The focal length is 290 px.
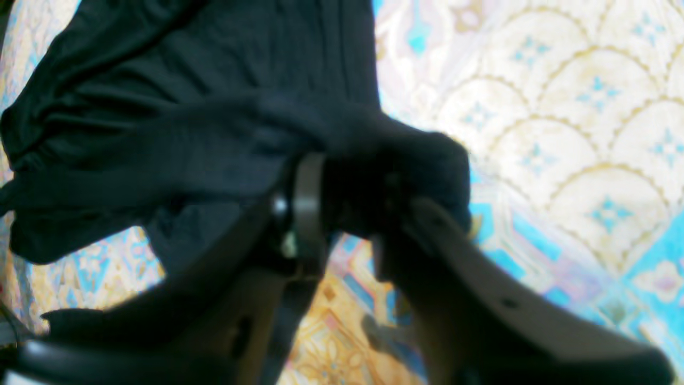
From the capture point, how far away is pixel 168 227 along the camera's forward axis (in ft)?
0.701

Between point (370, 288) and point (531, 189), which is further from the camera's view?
point (370, 288)

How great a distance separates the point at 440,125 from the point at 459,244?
2.80 inches

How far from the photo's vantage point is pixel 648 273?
0.097 m

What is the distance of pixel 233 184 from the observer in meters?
0.181

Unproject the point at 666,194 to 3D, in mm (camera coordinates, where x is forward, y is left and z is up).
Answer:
(95, -107, -1)

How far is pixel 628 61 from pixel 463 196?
0.233 feet

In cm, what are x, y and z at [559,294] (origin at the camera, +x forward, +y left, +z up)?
(11.0, -8.2, -3.8)

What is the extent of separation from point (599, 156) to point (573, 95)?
0.080ft

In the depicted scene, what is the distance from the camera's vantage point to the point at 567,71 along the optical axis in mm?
108

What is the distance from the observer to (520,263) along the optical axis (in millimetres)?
116

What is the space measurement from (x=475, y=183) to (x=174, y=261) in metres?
0.205

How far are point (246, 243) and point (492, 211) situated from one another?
98mm

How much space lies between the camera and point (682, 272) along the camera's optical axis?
3.66 inches

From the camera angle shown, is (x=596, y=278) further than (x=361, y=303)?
No

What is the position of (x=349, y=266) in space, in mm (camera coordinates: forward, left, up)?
(156, -4, -39)

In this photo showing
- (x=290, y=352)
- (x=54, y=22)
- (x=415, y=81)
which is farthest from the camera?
(x=54, y=22)

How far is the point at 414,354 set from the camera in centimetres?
13.8

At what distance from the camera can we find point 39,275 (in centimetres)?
40.0

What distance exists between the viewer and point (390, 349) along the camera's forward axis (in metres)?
0.144

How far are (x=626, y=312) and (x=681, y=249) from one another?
0.087ft

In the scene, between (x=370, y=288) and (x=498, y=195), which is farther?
(x=370, y=288)

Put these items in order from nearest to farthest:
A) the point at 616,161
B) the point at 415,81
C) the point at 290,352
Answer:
the point at 616,161 < the point at 415,81 < the point at 290,352
